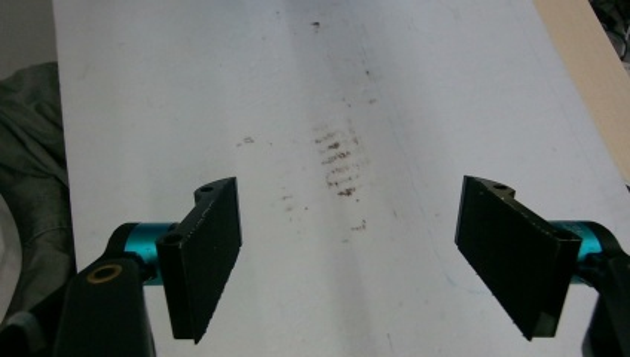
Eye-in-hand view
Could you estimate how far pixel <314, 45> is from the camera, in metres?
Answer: Approx. 0.330 metres.
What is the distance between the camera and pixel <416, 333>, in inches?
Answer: Approx. 10.5 inches.
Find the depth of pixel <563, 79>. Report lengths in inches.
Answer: Approx. 13.1 inches.
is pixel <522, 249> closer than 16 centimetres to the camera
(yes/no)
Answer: Yes.
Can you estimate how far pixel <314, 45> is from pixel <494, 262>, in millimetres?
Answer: Approx. 296 millimetres.
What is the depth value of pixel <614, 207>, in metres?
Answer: Approx. 0.301 metres.
